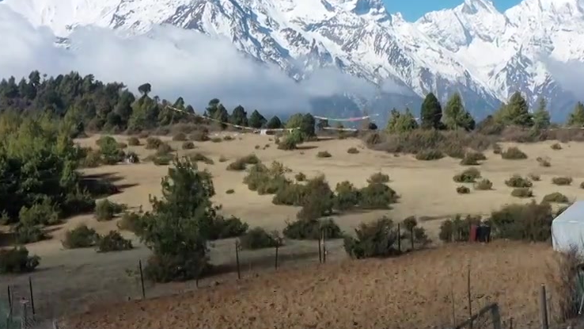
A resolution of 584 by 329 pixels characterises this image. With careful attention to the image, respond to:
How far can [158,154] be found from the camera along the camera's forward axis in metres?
58.9

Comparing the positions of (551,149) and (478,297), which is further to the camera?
(551,149)

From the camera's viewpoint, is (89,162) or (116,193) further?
(89,162)

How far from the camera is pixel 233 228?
30852 millimetres

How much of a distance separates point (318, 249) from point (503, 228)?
676cm

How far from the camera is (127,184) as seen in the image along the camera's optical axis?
47.3m

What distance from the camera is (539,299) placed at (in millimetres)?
16342

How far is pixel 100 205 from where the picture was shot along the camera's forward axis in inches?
1499

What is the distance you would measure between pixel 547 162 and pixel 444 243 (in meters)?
30.1

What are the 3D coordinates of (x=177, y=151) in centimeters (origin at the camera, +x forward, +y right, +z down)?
(6343, -938, -112)

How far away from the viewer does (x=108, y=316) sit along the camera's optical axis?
18514mm

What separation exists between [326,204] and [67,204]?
13.9 meters

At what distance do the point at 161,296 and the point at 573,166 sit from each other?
39340 millimetres

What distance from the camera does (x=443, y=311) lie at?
1662 centimetres

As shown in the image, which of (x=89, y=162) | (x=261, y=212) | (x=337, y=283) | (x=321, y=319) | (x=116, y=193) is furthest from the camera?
(x=89, y=162)

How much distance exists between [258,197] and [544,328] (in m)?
29.4

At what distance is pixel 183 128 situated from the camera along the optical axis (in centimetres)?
7853

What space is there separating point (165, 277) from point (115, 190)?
2321 centimetres

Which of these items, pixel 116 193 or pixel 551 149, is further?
pixel 551 149

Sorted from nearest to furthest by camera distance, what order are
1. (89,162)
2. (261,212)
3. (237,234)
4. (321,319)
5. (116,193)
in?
(321,319), (237,234), (261,212), (116,193), (89,162)

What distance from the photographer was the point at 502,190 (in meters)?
40.6

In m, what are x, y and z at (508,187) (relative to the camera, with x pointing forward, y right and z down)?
(41.71, 12.23, 1.31)

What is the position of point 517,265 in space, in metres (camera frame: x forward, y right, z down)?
(21.21, 6.49, 2.90)
